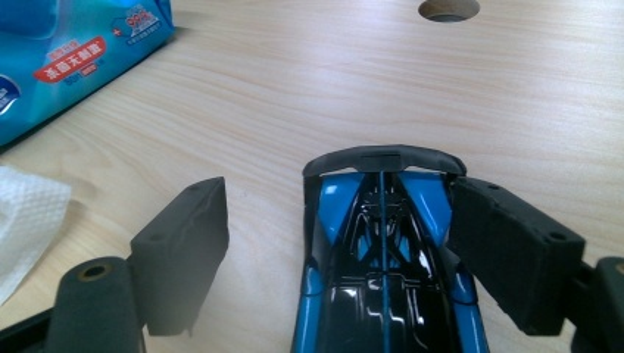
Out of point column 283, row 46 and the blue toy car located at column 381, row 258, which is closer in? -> the blue toy car located at column 381, row 258
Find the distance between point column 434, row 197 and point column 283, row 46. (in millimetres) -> about 211 mm
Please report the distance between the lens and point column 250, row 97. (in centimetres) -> about 23.8 cm
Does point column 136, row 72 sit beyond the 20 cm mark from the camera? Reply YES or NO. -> YES
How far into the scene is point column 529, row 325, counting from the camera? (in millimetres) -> about 67 mm
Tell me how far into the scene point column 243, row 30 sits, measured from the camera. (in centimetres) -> about 30.8 cm
